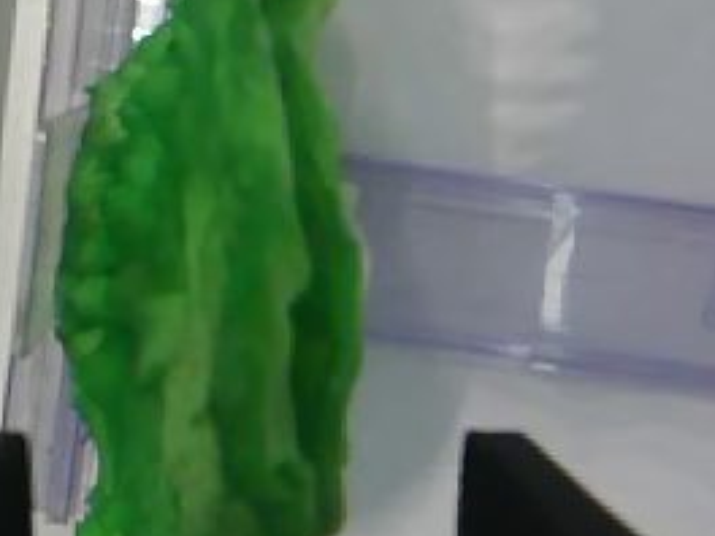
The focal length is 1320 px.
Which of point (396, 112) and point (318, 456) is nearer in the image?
point (318, 456)

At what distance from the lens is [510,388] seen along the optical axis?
248 millimetres

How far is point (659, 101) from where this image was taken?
23.5 centimetres

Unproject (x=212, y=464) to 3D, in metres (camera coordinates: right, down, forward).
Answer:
(-0.018, 0.024, 0.160)

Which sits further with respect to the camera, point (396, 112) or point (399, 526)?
point (399, 526)

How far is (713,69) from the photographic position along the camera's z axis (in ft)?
0.766

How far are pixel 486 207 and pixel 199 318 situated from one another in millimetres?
91

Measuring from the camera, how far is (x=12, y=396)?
24.7 centimetres

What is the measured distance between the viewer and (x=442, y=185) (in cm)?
23.8

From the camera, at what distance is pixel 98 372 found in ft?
0.619

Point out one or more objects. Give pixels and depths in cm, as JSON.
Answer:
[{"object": "bright green lettuce", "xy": [196, 429], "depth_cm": 16.1}]

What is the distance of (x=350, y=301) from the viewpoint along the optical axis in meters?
0.174

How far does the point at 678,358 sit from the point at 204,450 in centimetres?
11.5

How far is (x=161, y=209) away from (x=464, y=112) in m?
0.074

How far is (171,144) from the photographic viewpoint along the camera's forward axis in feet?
0.574

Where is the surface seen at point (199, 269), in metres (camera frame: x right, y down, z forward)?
(-0.019, 0.000, 0.158)

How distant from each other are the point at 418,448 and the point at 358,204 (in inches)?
1.92
